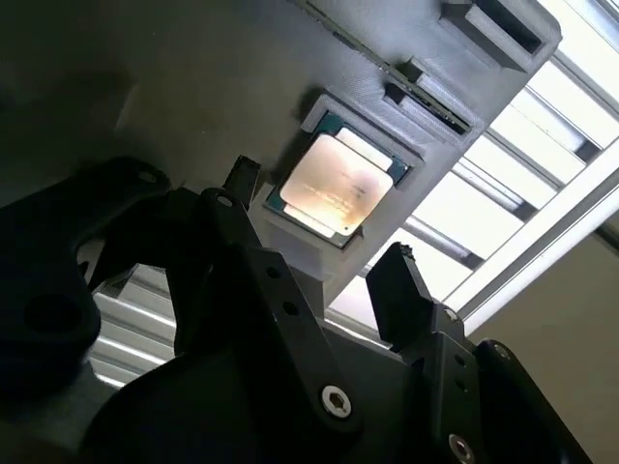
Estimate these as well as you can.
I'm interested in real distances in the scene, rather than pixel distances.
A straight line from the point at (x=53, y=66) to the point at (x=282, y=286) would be 0.153 metres long.
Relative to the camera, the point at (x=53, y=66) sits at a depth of 0.160 metres.
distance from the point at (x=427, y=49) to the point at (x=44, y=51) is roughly 0.159 metres
